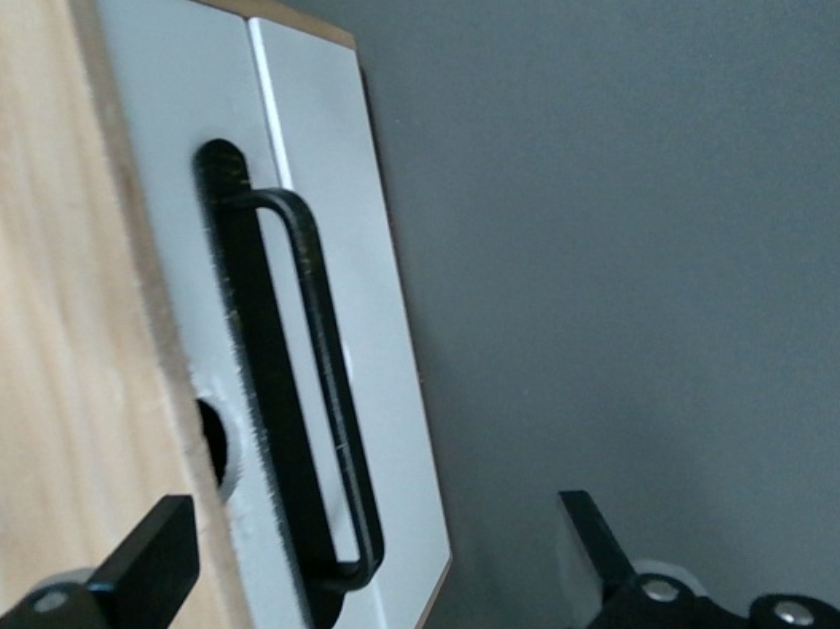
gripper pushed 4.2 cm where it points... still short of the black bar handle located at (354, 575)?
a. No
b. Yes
b
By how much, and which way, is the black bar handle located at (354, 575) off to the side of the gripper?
Left: 1.6 cm.
